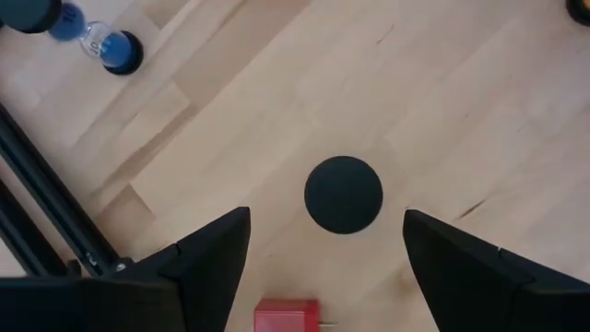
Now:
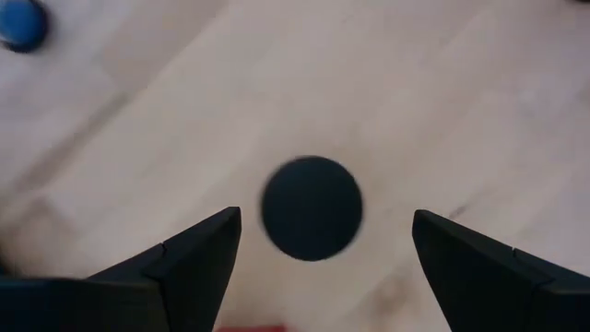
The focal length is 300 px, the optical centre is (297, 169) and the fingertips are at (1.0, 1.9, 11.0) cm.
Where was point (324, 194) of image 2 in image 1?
[353, 185]
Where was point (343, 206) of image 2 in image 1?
[367, 196]
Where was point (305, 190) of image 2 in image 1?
[338, 182]
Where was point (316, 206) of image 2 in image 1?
[346, 194]
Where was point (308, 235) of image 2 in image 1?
[340, 217]
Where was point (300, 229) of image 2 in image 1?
[335, 212]
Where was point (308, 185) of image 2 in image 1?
[340, 178]
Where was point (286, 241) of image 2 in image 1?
[324, 220]
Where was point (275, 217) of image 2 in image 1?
[316, 202]
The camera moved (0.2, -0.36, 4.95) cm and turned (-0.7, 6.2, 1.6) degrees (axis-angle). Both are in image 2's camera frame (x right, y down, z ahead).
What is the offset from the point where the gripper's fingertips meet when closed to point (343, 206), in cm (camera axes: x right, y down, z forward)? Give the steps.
In image 1: (367, 196)
Lens distortion: small
Without the rotation = (367, 196) rotated by (0.7, -6.2, -1.6) degrees = (334, 190)
Parallax in y = 190 − 206 = -16 px
Pixels from centre = 190 − 169 = 21 px
Depth = (focal length × move down − pixels from centre × move ahead) / parallax = (300 × (-0.36) − 21 × 4.95) / (-16) = (-108 − 103.95) / (-16) = -211.95 / (-16) = 13.2 cm
Right of the camera = (x − centre x) × depth / focal length = (343 − 297) × 13.2 / 300 = 2.0 cm
Down from the camera = (y − centre y) × depth / focal length = (206 − 169) × 13.2 / 300 = 1.6 cm
From the fingertips = (right, down, depth) − fingertips = (2.0, 1.6, 13.2) − (1.0, 1.9, 11.0) = (1.0, -0.3, 2.2) cm
Between the fingers? no
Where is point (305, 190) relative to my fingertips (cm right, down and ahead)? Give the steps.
In image 1: (338, 182)
Lens distortion: small, but the shift is too small to rely on once the turn is undone
Depth ≈ 13.3 cm
Right of the camera = (x − centre x) × depth / focal length = (305 − 297) × 13.3 / 300 = 0.4 cm
Down from the camera = (y − centre y) × depth / focal length = (190 − 169) × 13.3 / 300 = 0.9 cm
From the fingertips = (right, down, depth) − fingertips = (0.4, 0.9, 13.3) − (1.0, 1.9, 11.0) = (-0.6, -1.0, 2.3) cm
Between the fingers? no
